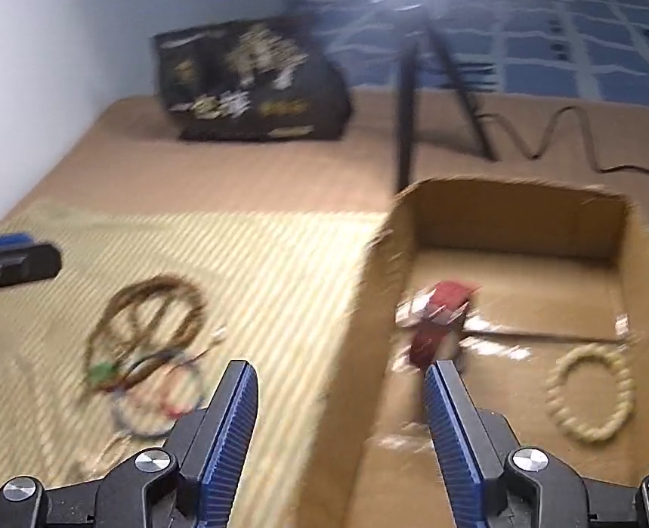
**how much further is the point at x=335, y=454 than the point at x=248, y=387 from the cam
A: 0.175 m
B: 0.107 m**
B

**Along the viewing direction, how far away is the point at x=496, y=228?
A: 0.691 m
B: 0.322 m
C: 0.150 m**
B

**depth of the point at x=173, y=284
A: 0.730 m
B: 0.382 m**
B

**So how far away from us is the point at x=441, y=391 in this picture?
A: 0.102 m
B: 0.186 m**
A

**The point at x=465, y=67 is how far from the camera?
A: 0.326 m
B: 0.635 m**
B

